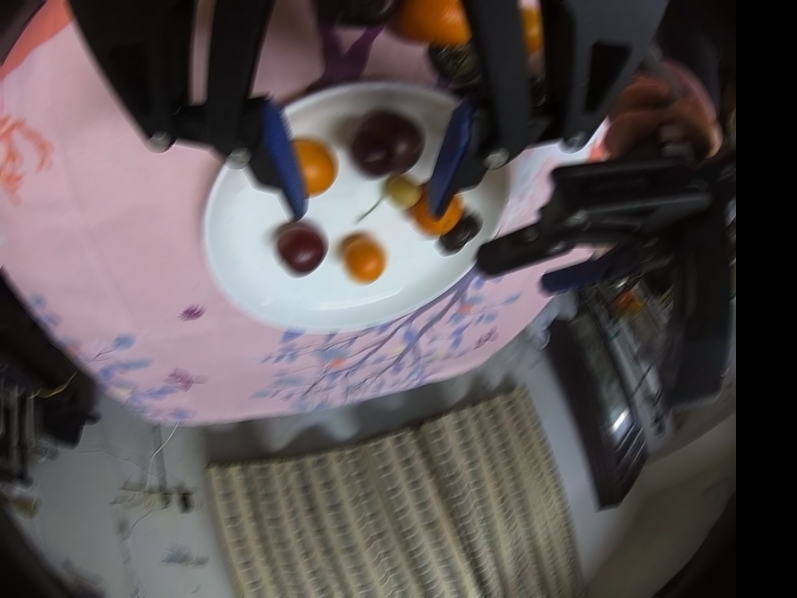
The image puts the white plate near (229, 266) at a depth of 8 inches.
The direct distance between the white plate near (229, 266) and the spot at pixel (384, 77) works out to 7 inches.
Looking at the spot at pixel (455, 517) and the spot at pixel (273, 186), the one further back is the spot at pixel (455, 517).
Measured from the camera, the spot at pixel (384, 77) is 6 inches away.
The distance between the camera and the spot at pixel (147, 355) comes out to 11 inches.
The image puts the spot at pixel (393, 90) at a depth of 5 inches.
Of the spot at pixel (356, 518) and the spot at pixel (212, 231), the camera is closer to the spot at pixel (212, 231).
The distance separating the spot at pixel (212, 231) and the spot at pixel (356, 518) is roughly 39 inches.
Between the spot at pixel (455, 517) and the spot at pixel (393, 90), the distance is 45 inches.
